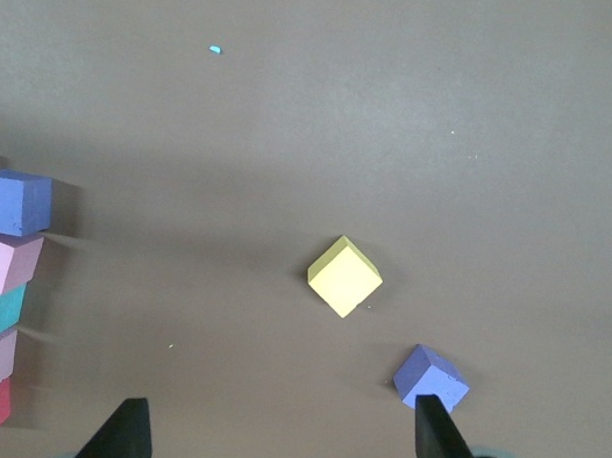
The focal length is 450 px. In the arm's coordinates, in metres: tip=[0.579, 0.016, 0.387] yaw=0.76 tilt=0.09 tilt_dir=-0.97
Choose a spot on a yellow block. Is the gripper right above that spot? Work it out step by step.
Yellow block: pixel (342, 276)
Where the gripper would land: (305, 222)
Offset right in the image ≈ 0.042 m
Offset up in the image ≈ -0.051 m
Image right, in the arm's axes = (cos(yaw), sin(yaw)) = (cos(0.76), sin(0.76)) = (0.725, 0.689)
Image up, in the arm's axes = (-sin(yaw), cos(yaw)) = (-0.689, 0.725)
Move = offset right × image right + offset up × image up = 0.042 × (0.725, 0.689) + (-0.051) × (-0.689, 0.725) = (0.066, -0.008) m
New position = tip + move = (0.579, 0.016) + (0.066, -0.008) = (0.645, 0.008) m
Distance to move = √(0.066² + (-0.008)²) = 0.066 m
Lined up (within 0.02 m)? 0.066 ≥ 0.02, so no
